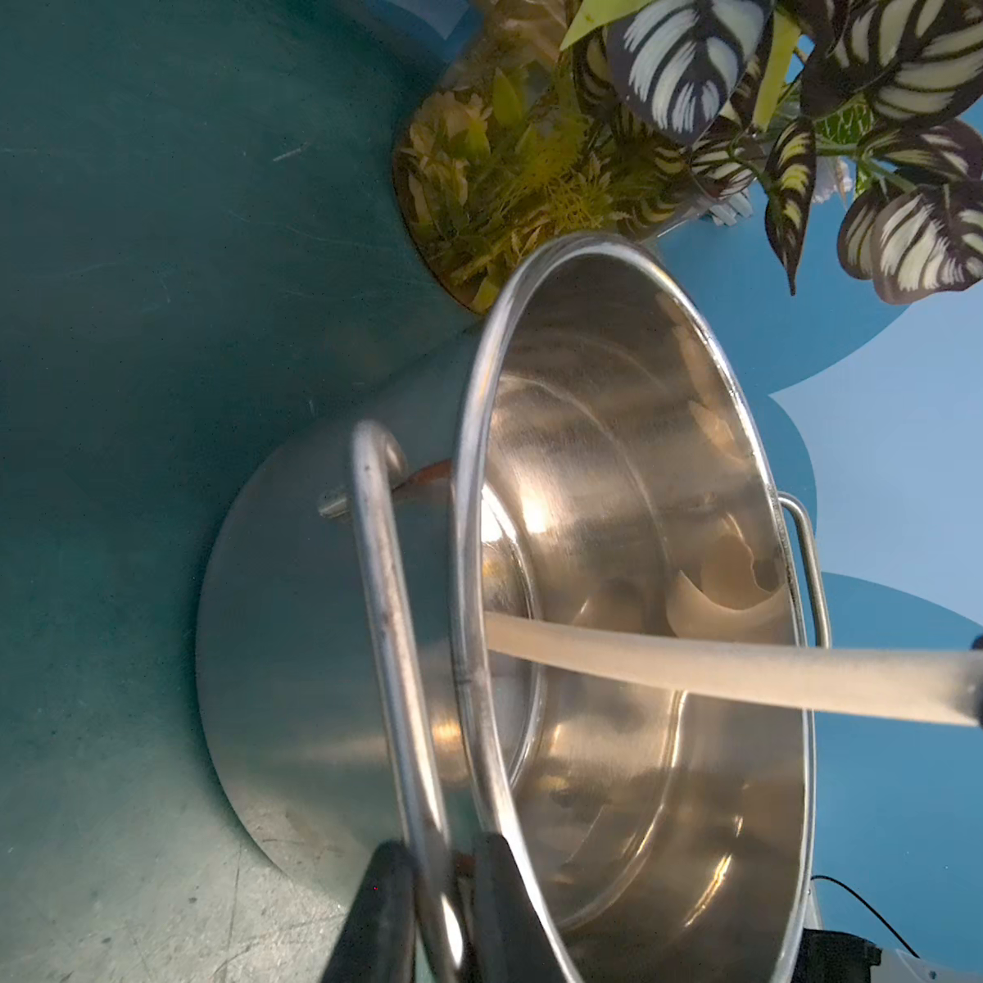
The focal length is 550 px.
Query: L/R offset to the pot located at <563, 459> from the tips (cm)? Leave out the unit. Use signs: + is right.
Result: 6.4
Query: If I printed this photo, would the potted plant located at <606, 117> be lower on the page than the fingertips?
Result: no
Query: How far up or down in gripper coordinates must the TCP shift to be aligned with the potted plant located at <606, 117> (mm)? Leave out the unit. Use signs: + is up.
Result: 132
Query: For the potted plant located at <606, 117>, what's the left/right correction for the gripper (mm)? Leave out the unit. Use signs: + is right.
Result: 82
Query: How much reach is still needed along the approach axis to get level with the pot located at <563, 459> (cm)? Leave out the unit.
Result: 22.5
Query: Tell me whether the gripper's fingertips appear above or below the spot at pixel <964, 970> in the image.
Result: above
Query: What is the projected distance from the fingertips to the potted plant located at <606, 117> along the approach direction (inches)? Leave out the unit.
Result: 11.1
